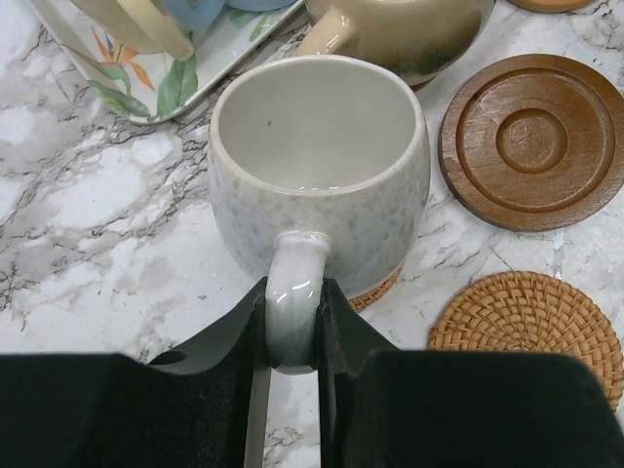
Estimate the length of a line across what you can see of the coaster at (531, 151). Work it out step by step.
Physical size ≈ 10.9 cm
Opposite edges: (531, 55), (531, 230)
Apparent size = 230 - 55 = 175 px
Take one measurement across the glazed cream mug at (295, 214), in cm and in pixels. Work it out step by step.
Physical size ≈ 8.0 cm
Opposite edges: (214, 214), (421, 214)
Apparent size = 421 - 214 = 207 px
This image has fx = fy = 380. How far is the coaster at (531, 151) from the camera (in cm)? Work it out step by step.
Depth = focal length · physical size / apparent size = 380 · 10.9 / 175 = 23.7 cm
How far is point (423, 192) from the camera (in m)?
0.145
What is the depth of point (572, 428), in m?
0.031
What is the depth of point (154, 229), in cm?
27.3
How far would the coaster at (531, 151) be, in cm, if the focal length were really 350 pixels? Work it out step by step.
Depth = focal length · physical size / apparent size = 350 · 10.9 / 175 = 21.8 cm
